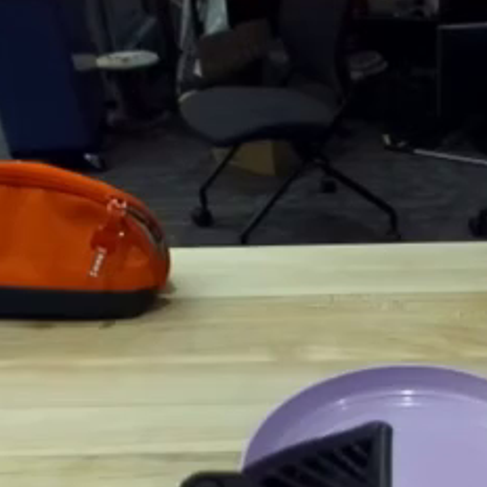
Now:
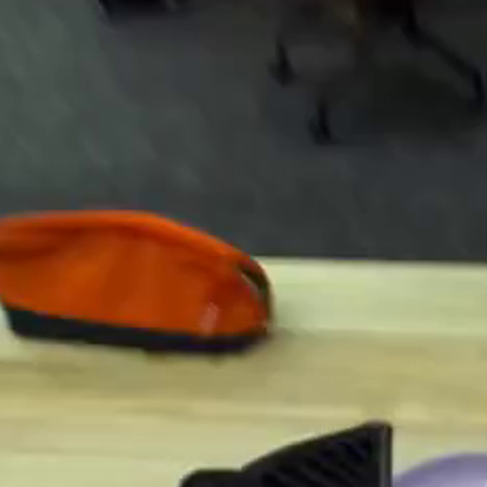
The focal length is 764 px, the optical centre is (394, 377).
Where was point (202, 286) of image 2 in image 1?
[90, 235]
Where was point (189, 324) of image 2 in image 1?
[75, 280]
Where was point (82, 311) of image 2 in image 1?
out of view
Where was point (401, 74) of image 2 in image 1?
[320, 216]
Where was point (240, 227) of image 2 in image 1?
hidden
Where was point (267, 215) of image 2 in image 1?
hidden
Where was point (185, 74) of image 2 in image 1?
hidden
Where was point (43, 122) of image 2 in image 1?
out of view
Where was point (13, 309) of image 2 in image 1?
out of view
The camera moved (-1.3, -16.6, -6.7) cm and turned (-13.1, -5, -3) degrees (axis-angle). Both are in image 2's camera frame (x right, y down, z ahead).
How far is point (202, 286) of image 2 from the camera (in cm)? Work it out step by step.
In image 1: (90, 235)
Lens distortion: small
Without the rotation = (90, 235) rotated by (13.1, 5, 3) degrees = (159, 35)
Parallax in y = 35 − 286 = -251 px
Pixels from centre = 35 − 377 = -342 px
Depth = (focal length × move down − pixels from centre × move ahead) ÷ parallax = (764 × (-16.6) − (-342) × (-6.7)) ÷ (-251) = (-12682.4 − 2291.4) ÷ (-251) = -14973.8 ÷ (-251) = 59.7 cm
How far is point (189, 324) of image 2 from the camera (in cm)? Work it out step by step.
In image 1: (75, 280)
Lens distortion: small
Without the rotation = (75, 280) rotated by (13.1, 5, 3) degrees = (145, 84)
Parallax in y = 84 − 324 = -240 px
Pixels from centre = 84 − 377 = -293 px
Depth = (focal length × move down − pixels from centre × move ahead) ÷ parallax = (764 × (-16.6) − (-293) × (-6.7)) ÷ (-240) = (-12682.4 − 1963.1) ÷ (-240) = -14645.5 ÷ (-240) = 61.0 cm
